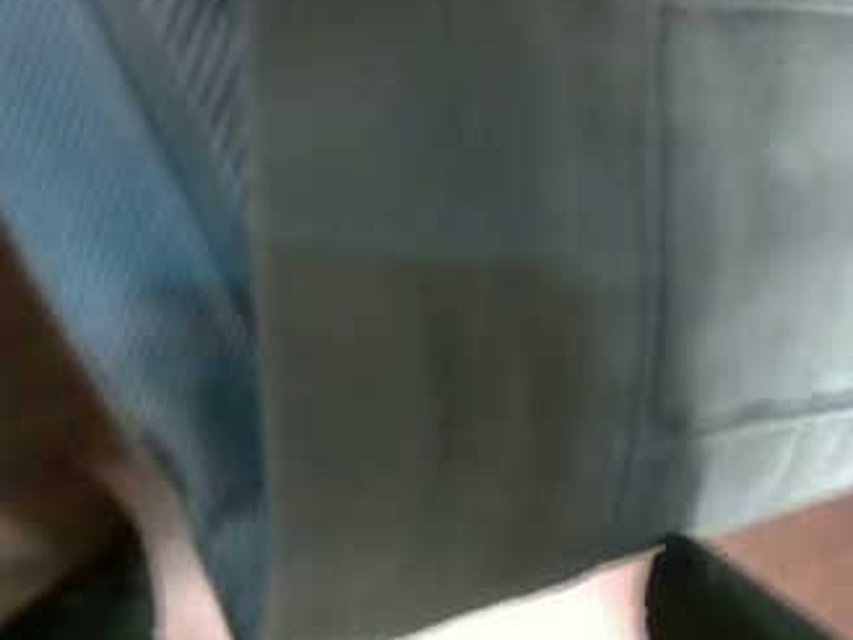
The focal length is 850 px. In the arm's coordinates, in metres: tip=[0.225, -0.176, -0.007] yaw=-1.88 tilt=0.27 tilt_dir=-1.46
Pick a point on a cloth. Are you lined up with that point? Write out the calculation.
Cloth: at (716, 222)
Going straight down, the gripper lands at: (382, 555)
Error right in the picture: about 0.039 m
Error up in the picture: about 0.038 m
Picture right, in the arm's axes = (cos(yaw), sin(yaw)) = (cos(-1.88), sin(-1.88)) = (-0.304, -0.953)
Picture up, in the arm's axes = (-sin(yaw), cos(yaw)) = (0.953, -0.304)
Move = error right * picture right + error up * picture up = 0.039 * (-0.304, -0.953) + 0.038 * (0.953, -0.304) = (0.024, -0.049) m
New position = tip + move = (0.225, -0.176) + (0.024, -0.049) = (0.249, -0.225) m
Length of the move = sqrt(0.024^2 + (-0.049)^2) = 0.055 m
Lined up (within 0.02 m)? 0.055 >= 0.02, so no
